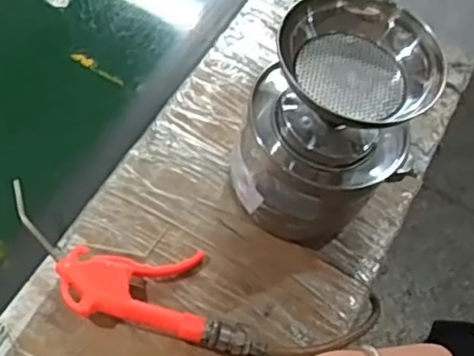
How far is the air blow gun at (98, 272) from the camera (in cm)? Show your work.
Endpoints: (12, 185), (203, 260)
True size: about 17.9 cm
Apparent size = sqrt((203 - 12)^2 + (260 - 185)^2) = 205 px
Focal length: about 650 px
Depth = focal length * true size / apparent size = 650 * 17.9 / 205 = 56.8 cm
